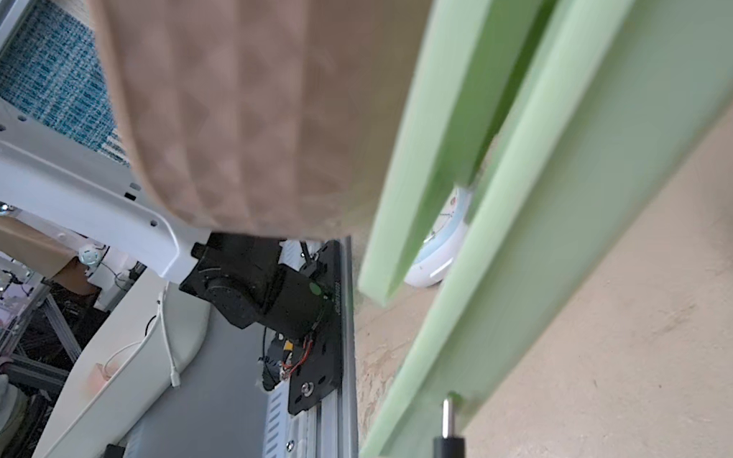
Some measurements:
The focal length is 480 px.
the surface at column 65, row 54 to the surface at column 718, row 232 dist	31.0in.
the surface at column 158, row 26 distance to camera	2.7in.
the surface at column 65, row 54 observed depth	28.6in.
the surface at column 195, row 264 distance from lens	18.5in.
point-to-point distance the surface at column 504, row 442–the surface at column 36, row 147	15.7in.
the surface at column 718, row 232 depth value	9.7in.
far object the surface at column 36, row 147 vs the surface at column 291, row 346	The surface at column 291, row 346.
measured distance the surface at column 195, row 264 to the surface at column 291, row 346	5.6in.
